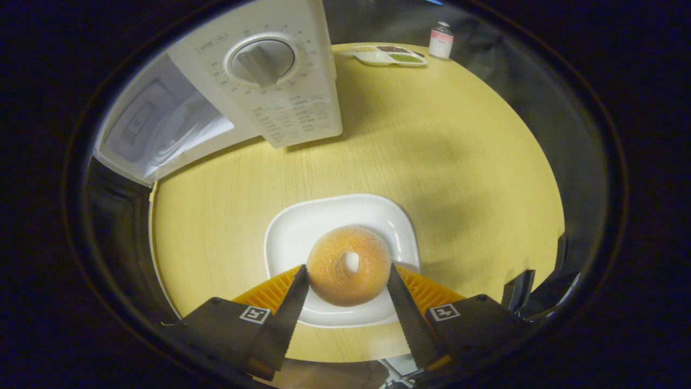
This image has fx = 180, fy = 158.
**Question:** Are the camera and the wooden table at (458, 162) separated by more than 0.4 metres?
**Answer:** no

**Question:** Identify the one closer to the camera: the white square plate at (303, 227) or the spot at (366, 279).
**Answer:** The spot at (366, 279) is closer to the camera.

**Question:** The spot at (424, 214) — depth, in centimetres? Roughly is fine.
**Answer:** Maybe 18 centimetres.

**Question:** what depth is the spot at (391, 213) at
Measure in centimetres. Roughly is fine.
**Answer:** Around 18 centimetres.

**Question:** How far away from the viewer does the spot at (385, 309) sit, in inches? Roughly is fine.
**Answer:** 6 inches, roughly.

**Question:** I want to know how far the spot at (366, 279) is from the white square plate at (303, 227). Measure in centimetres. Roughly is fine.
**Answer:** 10 centimetres

